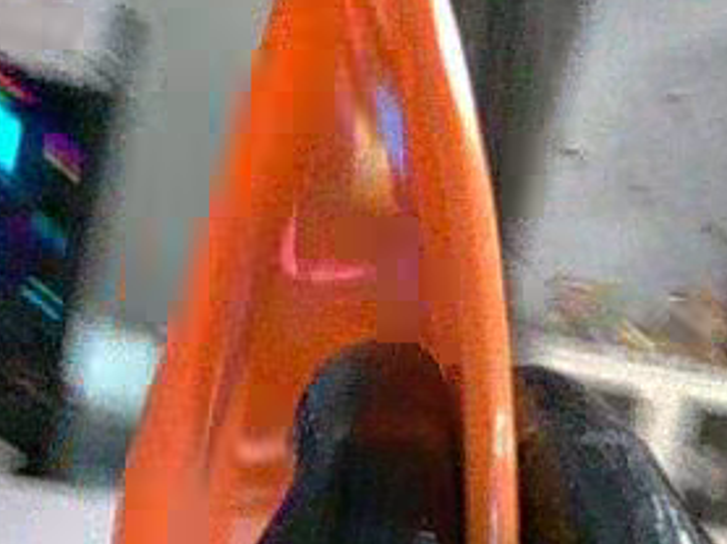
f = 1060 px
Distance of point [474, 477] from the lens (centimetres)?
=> 6.9 centimetres or so.
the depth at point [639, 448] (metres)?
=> It's about 0.074 metres away.
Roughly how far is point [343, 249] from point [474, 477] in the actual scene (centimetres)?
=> Around 8.8 centimetres.
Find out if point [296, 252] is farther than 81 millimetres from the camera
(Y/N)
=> Y
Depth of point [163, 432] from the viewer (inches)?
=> 7.7 inches.
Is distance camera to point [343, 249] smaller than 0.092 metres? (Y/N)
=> N
